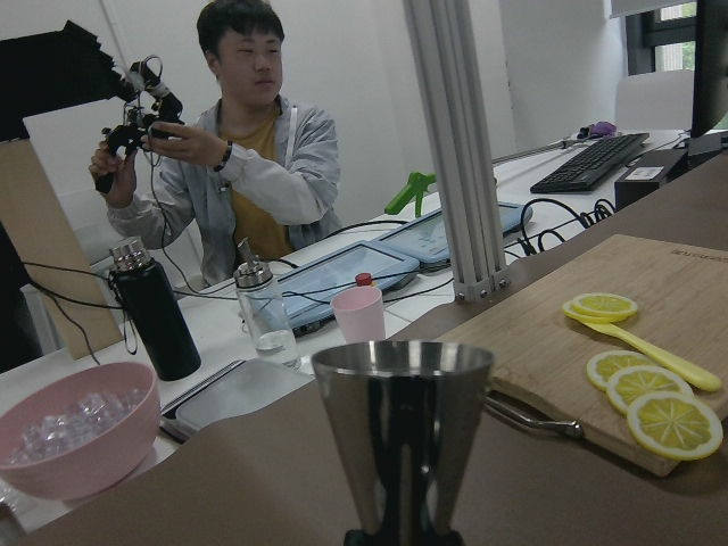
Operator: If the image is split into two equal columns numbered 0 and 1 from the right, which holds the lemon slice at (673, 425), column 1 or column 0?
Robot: column 0
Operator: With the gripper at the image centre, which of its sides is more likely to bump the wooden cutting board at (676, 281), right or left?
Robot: right
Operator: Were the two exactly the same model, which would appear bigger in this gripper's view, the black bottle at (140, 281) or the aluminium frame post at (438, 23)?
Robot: the aluminium frame post
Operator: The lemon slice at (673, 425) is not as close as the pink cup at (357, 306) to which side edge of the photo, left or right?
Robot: left
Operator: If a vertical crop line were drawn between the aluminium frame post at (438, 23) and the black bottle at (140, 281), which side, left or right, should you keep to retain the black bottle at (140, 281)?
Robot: left
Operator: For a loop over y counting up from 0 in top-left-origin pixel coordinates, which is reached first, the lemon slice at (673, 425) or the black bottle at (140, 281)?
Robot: the black bottle
